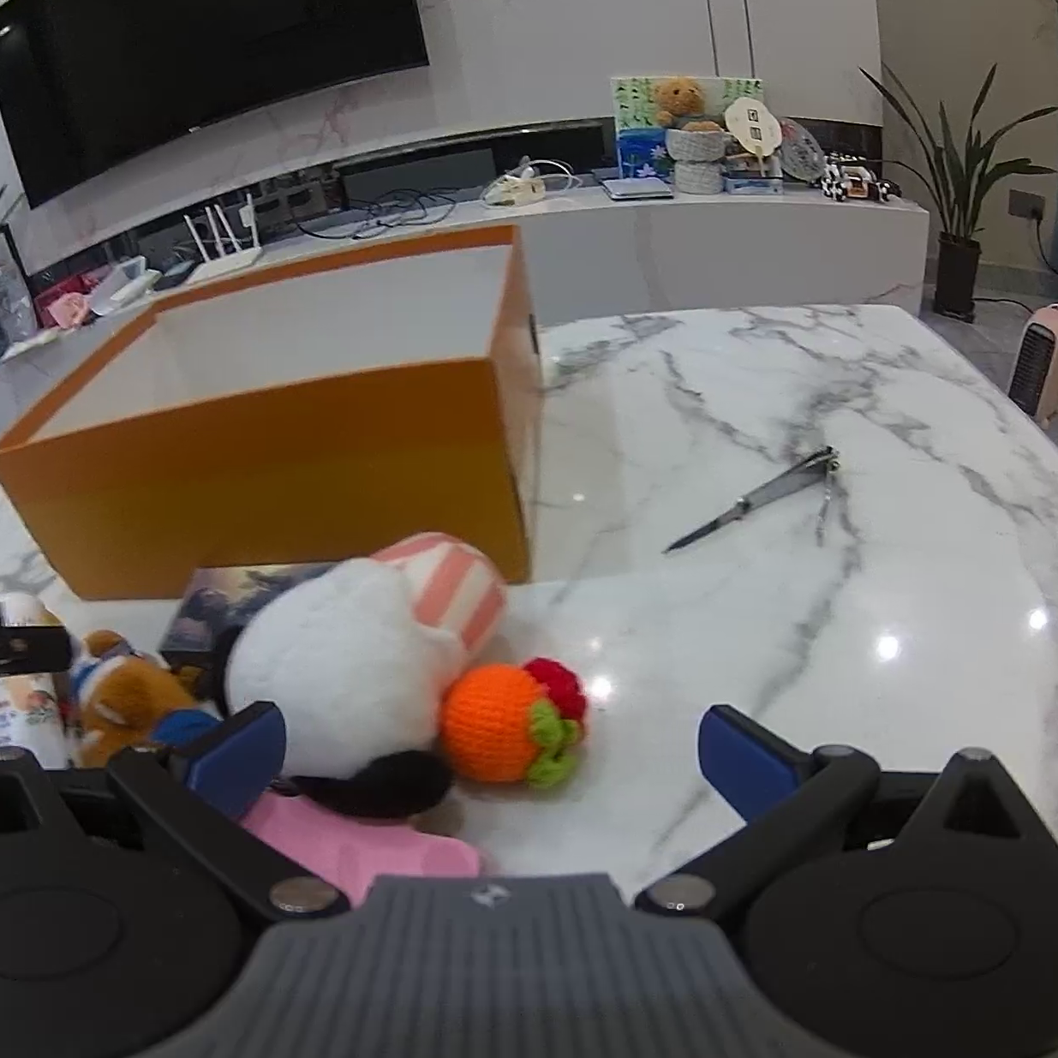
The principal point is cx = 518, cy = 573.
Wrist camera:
### pos of the small brown plush relative to cam, x right, y down, z forward, in cm
(-12.4, 4.7, 18.9)

### Please provide the camera-relative position of the bottle as an (x, y, z) triple in cm, using the convention x right, y down, z forward.
(-20.1, 6.3, 20.7)

### Estimate where the white plush toy is relative to the camera in 3D, returning x, y, z in cm with axes x right, y down, z forward.
(-4.9, 3.5, 20.1)

